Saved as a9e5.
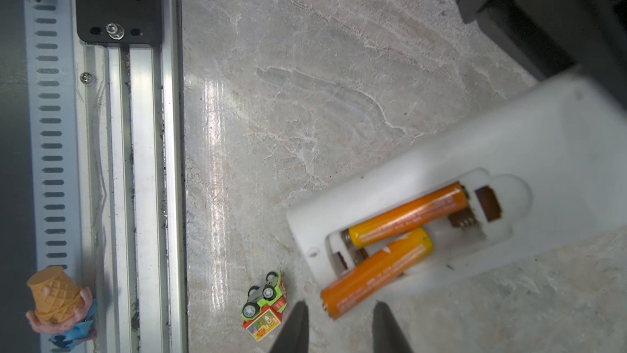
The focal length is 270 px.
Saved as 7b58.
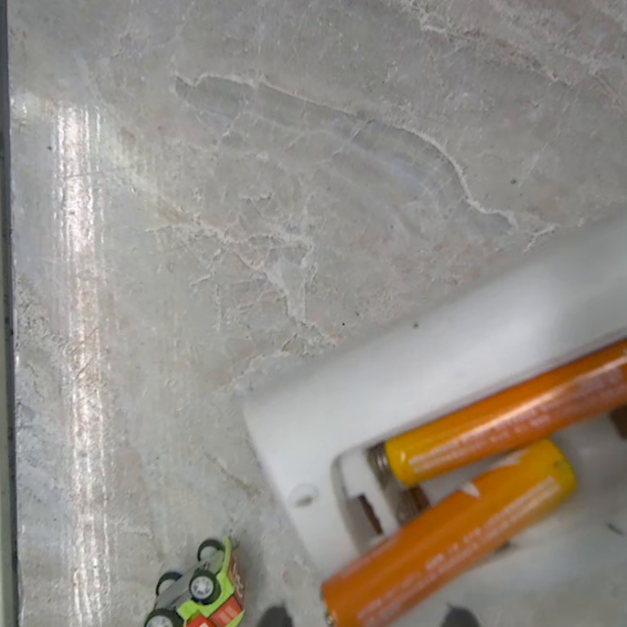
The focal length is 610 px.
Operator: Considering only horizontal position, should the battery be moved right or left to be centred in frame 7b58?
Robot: left
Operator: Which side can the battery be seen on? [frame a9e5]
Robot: right
